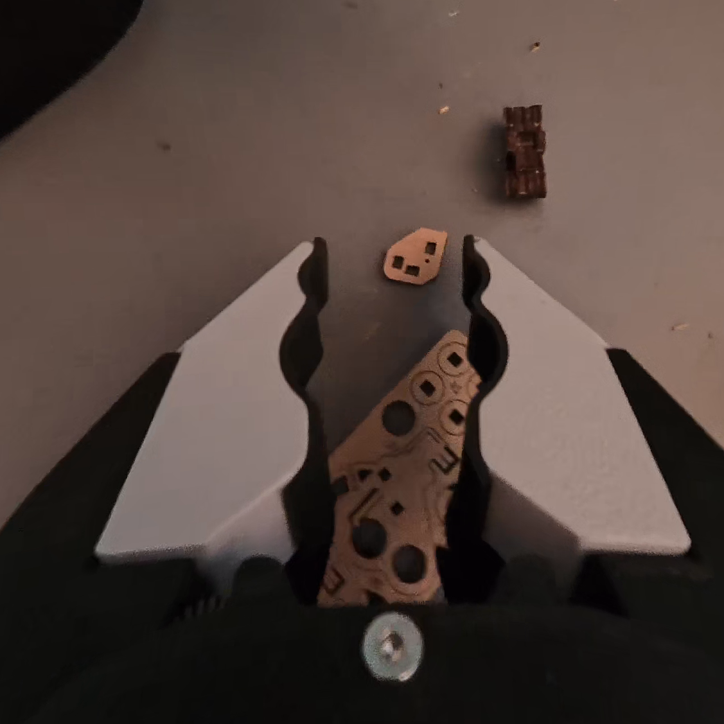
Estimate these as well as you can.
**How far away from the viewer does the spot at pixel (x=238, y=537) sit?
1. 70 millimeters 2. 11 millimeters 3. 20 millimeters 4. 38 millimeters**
1

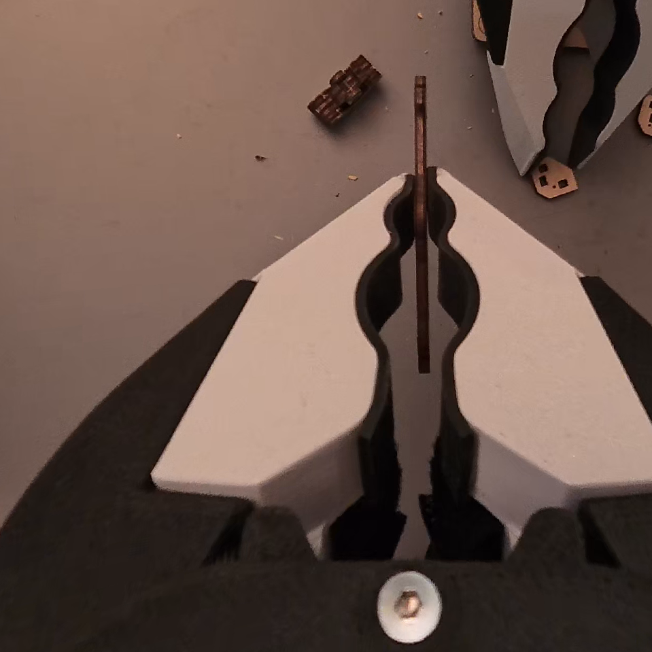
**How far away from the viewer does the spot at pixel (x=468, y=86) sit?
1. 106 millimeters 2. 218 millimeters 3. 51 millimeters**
2

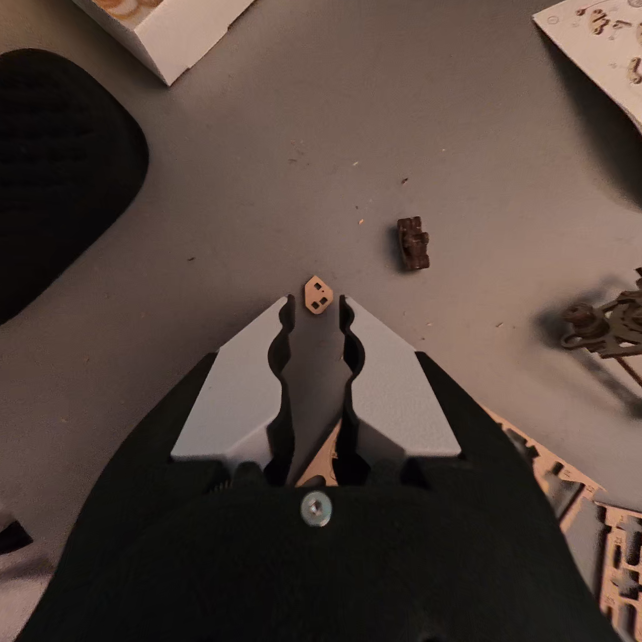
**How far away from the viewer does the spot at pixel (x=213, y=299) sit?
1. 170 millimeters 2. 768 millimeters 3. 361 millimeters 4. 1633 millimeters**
1

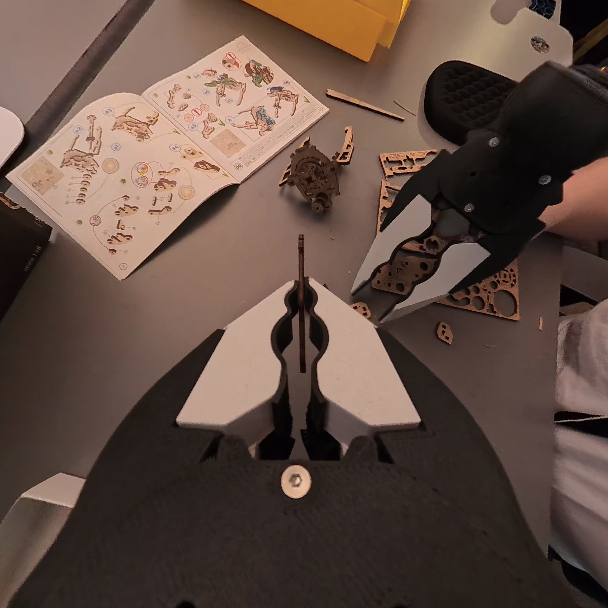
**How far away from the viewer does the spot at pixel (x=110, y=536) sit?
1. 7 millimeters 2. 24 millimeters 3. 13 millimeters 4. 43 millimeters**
4

